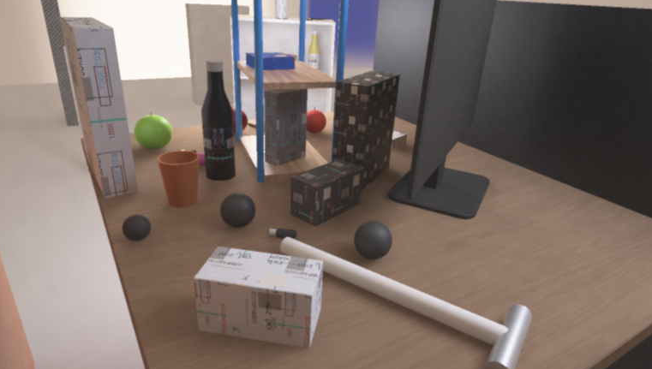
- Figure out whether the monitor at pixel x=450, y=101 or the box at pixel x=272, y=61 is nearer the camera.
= monitor
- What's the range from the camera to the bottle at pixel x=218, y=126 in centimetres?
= 82.3
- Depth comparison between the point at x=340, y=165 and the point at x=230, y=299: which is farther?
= point at x=340, y=165
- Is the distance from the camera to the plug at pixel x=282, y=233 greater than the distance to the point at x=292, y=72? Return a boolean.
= false
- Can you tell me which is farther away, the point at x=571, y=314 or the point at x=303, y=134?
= point at x=303, y=134
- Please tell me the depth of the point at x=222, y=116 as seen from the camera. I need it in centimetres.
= 81.9
